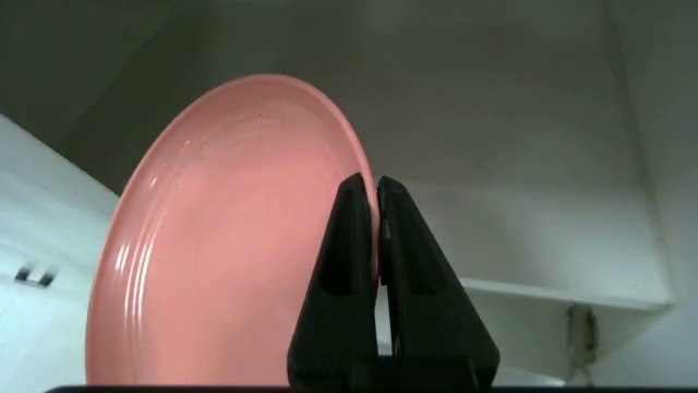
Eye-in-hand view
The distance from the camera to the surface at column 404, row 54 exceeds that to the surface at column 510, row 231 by 5 inches.
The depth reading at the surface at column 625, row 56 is 10 inches.
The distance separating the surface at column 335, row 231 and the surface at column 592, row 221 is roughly 8 inches.
